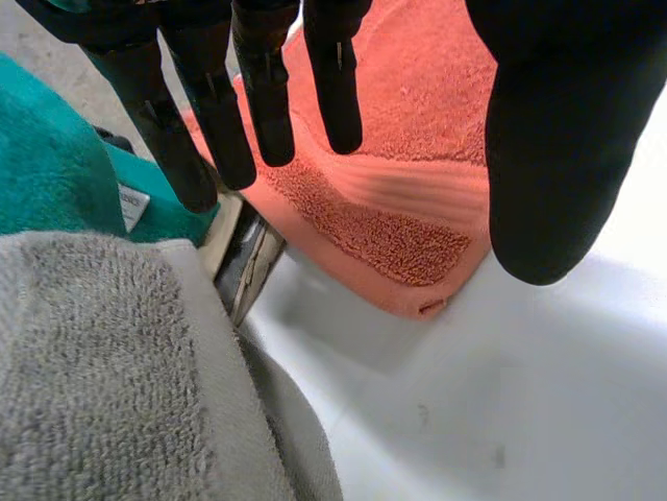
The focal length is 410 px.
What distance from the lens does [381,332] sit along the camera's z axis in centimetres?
15.0

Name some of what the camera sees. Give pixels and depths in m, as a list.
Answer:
- grey cloth (94, 366): 0.123 m

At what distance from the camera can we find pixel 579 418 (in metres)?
0.097

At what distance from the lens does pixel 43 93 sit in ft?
0.585

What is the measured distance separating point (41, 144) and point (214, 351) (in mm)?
115

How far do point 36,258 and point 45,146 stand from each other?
0.167ft

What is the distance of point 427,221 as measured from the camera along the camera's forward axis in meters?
0.159

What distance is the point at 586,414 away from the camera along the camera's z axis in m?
0.096

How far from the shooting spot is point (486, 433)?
108mm

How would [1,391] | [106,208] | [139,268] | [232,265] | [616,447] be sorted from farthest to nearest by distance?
1. [232,265]
2. [106,208]
3. [139,268]
4. [1,391]
5. [616,447]

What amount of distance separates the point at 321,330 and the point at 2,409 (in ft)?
0.340

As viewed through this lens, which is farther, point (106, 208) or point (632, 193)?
point (106, 208)

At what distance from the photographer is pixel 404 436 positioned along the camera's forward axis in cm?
12.2

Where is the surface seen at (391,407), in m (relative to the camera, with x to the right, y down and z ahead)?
(0.018, 0.049, 0.130)

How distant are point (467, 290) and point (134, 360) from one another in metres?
0.109

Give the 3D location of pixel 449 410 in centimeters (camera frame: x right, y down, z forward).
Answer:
(3.3, 4.5, 11.7)

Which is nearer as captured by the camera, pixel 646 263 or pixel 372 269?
pixel 646 263

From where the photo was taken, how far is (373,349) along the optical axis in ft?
0.487
